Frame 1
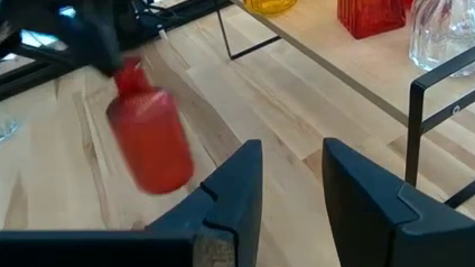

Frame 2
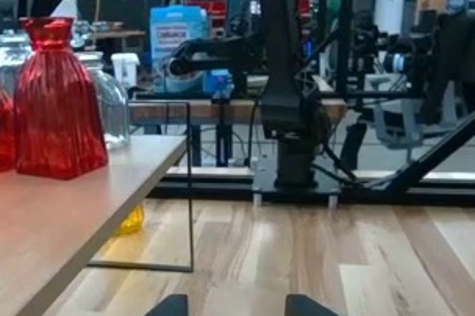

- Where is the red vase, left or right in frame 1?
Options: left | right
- left
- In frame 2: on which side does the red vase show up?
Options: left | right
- left
